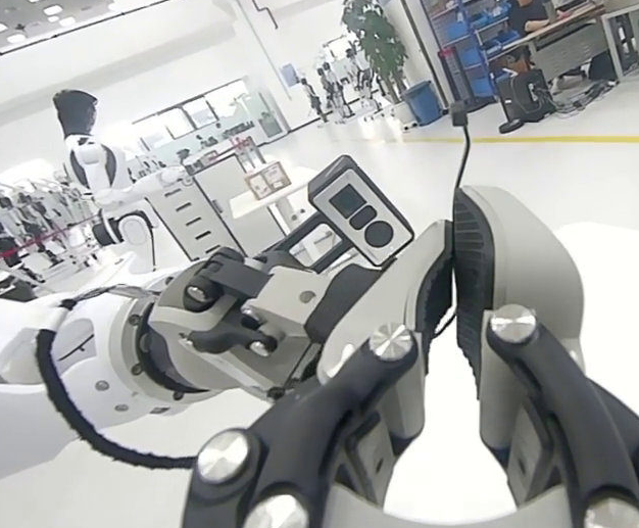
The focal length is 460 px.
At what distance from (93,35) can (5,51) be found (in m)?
0.948

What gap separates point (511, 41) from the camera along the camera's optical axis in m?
3.808

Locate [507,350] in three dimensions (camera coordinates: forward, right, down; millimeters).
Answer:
(81, 35, 16)

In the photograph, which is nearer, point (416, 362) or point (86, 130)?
point (416, 362)

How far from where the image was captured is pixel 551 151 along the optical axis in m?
2.826

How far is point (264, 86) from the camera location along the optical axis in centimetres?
693.8

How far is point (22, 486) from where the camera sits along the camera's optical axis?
2774 millimetres

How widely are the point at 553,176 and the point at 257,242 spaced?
88.28 inches

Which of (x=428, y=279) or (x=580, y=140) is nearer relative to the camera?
(x=428, y=279)

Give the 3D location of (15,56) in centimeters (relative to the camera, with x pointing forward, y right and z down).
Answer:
(674.9, -357.7, -264.8)

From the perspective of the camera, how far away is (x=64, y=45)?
266.26 inches

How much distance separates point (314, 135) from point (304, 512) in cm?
676.9

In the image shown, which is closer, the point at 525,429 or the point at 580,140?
the point at 525,429

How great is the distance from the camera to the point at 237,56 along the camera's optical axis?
22.639ft

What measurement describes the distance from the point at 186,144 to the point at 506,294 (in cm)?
730.9

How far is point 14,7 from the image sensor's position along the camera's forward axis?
6.724m

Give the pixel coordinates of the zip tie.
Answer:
[461,117]

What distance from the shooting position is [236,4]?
6666 millimetres
